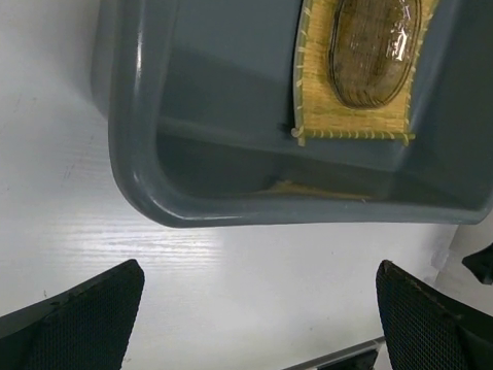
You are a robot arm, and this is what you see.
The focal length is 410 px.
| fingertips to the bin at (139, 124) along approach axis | 6.5cm. |
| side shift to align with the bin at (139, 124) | 5.4cm to the left. |
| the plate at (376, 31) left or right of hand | Right. |
